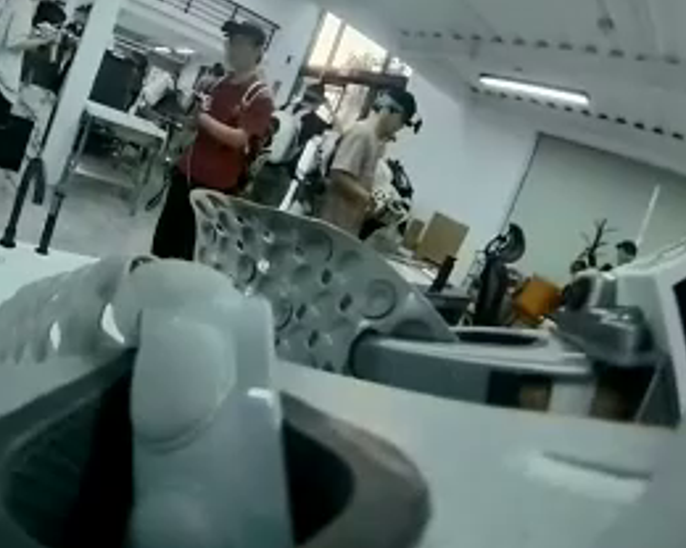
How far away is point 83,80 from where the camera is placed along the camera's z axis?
2387 millimetres

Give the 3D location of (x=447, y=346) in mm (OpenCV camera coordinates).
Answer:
(48, 33, 200)

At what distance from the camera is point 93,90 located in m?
2.67

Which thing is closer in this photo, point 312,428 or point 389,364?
point 312,428

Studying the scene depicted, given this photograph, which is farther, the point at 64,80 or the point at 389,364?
the point at 64,80

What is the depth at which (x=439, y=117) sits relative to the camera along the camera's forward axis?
20.933 feet

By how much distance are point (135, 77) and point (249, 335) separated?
12.549 feet

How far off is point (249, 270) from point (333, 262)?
0.164 ft

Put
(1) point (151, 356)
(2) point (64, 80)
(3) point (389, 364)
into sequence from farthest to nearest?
(2) point (64, 80) → (3) point (389, 364) → (1) point (151, 356)

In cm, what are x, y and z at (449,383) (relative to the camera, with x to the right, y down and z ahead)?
(4.5, 4.6, 18.3)

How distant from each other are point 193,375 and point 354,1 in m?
4.88

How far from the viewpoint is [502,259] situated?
81.47 inches

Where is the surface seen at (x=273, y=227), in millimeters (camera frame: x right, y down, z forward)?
(-38, -25, 229)

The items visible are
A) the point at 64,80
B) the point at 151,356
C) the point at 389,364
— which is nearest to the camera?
the point at 151,356

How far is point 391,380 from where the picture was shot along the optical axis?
0.631 ft

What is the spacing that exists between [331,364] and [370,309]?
0.112ft

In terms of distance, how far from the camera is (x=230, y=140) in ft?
5.64

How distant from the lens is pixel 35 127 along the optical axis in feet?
6.64

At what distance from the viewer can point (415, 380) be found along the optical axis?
18.8cm

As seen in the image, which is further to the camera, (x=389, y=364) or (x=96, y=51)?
(x=96, y=51)

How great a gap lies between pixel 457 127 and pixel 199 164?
214.70 inches

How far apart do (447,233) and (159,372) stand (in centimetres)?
658.4

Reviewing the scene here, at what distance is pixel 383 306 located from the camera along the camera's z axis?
213mm
